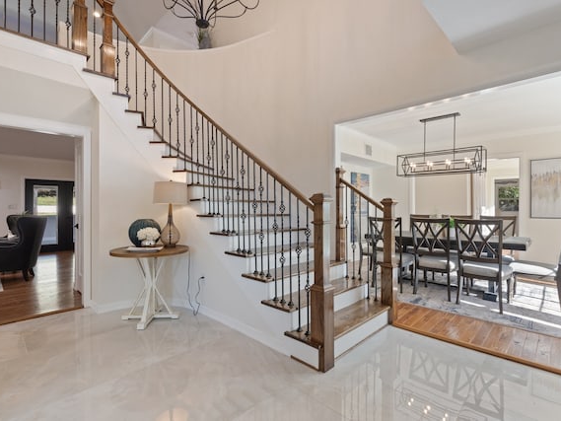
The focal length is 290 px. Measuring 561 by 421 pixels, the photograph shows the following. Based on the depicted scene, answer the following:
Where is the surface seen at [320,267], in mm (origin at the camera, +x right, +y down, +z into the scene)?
(299, 427, 2178)

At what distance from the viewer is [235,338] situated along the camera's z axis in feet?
8.63

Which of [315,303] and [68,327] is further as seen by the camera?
[68,327]

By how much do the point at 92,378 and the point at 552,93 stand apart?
5.72m

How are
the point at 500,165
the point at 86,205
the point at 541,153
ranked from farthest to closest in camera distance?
the point at 500,165
the point at 541,153
the point at 86,205

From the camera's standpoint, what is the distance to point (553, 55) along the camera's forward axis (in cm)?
239

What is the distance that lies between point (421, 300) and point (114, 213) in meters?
3.89

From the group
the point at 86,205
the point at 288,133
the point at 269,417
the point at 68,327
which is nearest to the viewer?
the point at 269,417

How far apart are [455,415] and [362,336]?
925mm

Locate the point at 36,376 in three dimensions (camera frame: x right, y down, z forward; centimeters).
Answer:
(-173, 118, 200)

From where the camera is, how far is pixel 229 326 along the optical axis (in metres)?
2.87

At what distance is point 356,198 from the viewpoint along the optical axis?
6.80 m

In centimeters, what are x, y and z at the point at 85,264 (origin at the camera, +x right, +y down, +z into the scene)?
(-228, 63, 330)

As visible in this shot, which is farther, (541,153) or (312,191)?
(541,153)

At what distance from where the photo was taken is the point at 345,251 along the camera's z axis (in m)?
3.45

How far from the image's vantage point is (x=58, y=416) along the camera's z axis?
1.62 metres

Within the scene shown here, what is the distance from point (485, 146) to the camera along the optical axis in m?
5.80

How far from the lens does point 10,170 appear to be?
681 centimetres

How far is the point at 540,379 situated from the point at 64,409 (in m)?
3.15

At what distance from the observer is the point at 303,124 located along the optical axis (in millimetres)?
3975

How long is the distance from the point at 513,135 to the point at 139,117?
6288 millimetres

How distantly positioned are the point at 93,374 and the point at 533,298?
194 inches
